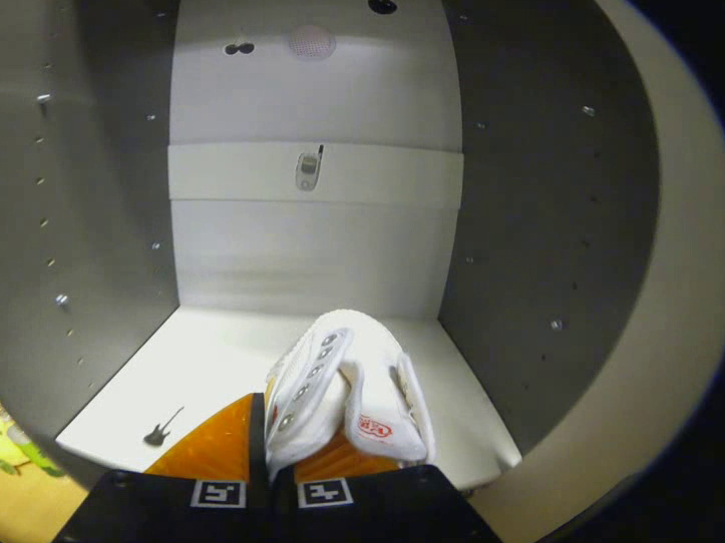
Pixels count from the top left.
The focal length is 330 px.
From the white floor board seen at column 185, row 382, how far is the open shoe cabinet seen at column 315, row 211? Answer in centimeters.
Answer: 22.7 cm
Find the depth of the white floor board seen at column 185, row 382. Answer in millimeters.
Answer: 228 mm
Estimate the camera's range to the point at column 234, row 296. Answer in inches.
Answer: 14.0 in
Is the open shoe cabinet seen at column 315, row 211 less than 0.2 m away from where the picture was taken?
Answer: no
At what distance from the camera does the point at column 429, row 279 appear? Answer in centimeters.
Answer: 38.3 cm
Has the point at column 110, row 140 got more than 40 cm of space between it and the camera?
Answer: no
